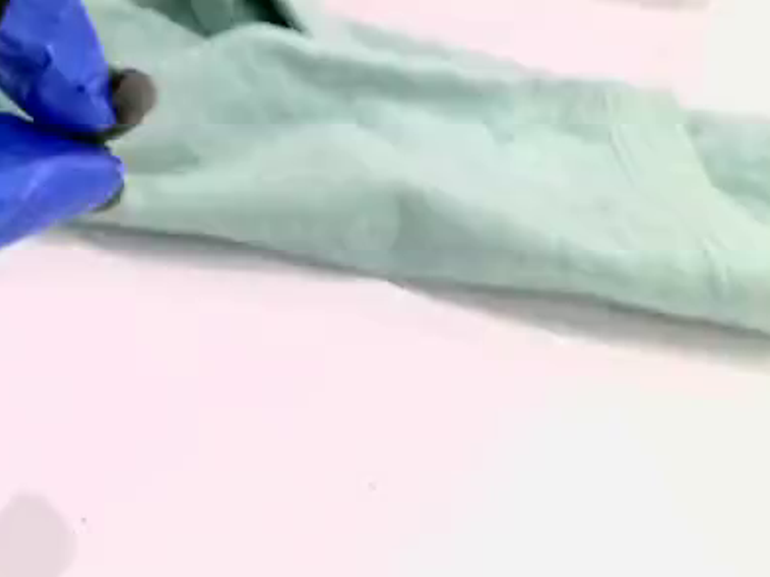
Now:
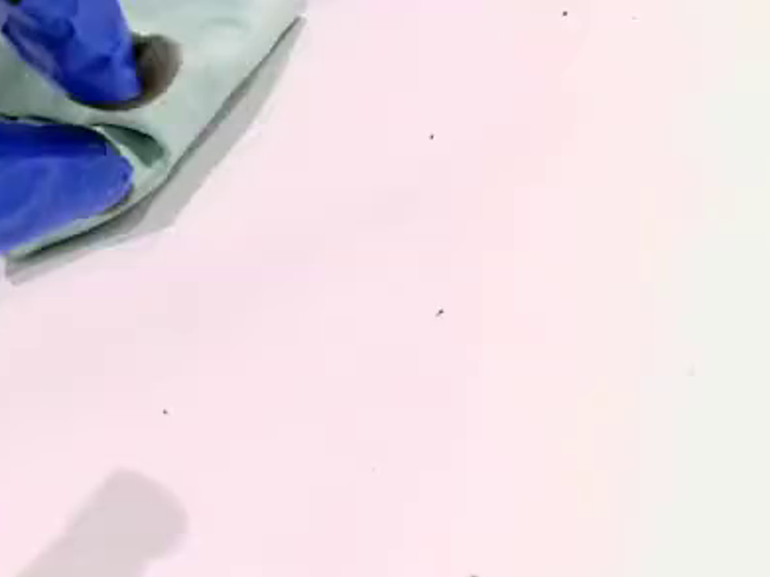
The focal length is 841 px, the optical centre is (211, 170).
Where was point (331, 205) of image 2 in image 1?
[327, 290]
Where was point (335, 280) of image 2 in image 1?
[302, 389]
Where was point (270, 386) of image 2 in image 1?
[205, 504]
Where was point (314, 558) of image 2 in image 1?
out of view
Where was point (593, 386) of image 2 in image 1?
out of view
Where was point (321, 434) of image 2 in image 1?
out of view
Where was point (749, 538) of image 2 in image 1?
out of view
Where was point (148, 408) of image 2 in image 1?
[86, 493]
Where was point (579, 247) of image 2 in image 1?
[548, 421]
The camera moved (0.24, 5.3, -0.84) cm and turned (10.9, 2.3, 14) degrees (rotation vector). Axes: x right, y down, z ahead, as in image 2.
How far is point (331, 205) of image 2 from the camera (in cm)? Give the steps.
Match in image 1: (327, 290)
Lens distortion: too large to triangulate
Depth by eye ≈ 20.3 cm
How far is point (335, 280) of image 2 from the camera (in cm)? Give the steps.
Match in image 1: (302, 389)
Lens distortion: too large to triangulate
Depth by eye ≈ 17.6 cm
